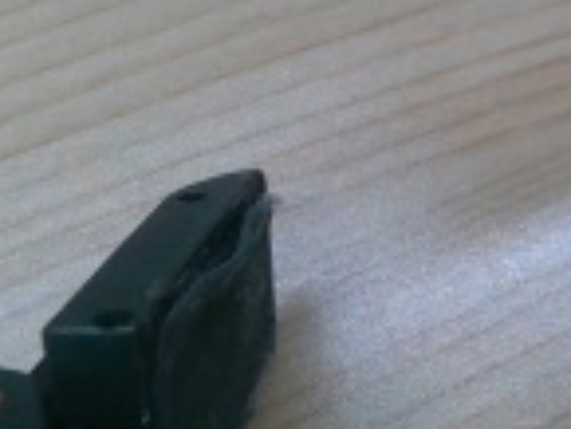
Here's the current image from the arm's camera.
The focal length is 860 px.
The spot at [281, 312] is how far from the camera? (in centimetres) Just the number. 11.0
Please compute the straight-line distance between the spot at [356, 348] and the spot at [364, 68]. (in centimetres) Just the number. 4.3
Is the spot at [53, 88] less than 31 cm out from the lens? Yes or no? Yes.
Tell which is farther away: the spot at [356, 348] or the spot at [49, 25]. spot at [49, 25]
Need depth of the spot at [407, 123] from the camera. (in centimetres) Just the number. 12.0
Is the spot at [521, 269] in excess of 5.2 cm from the lens? Yes or no? Yes.
Taking depth into account, what's the distance between the spot at [281, 312] and the spot at [521, 269]? (in centimetres) Just the number. 3.1
Could you estimate how far the spot at [364, 68] is from the camera? (in centimetres) Just the number. 12.6
